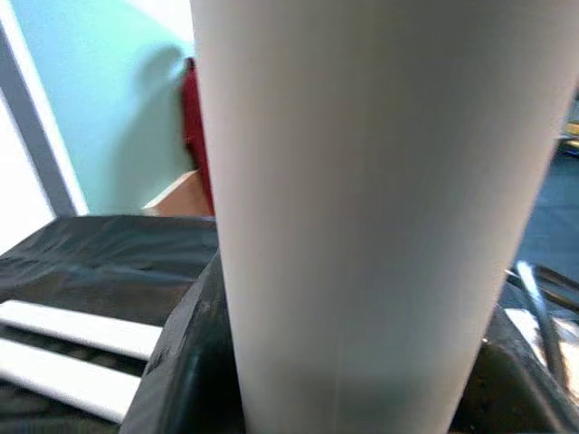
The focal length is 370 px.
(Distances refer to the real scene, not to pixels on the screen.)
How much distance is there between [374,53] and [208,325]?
0.047 meters

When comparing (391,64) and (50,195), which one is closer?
(391,64)

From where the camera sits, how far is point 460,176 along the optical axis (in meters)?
0.043

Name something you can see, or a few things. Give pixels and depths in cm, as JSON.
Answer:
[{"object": "leg", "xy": [362, 180], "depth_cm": 4.3}]

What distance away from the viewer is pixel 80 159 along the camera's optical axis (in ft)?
2.734

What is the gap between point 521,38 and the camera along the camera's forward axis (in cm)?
3.7

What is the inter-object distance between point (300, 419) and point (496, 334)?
36mm

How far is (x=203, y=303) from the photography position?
6.3 cm

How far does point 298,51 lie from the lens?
3.9 cm

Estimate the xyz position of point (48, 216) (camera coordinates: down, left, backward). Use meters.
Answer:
(-0.004, 0.519, -0.757)

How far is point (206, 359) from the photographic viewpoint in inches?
2.29

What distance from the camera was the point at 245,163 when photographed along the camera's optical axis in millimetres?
49

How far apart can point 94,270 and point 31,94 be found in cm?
43.7

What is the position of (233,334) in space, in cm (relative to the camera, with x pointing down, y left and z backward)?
(1.8, 1.0, -5.8)

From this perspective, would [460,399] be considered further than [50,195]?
No

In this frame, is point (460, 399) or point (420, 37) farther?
point (460, 399)

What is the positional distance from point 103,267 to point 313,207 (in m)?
0.609

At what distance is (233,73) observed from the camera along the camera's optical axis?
4.5cm
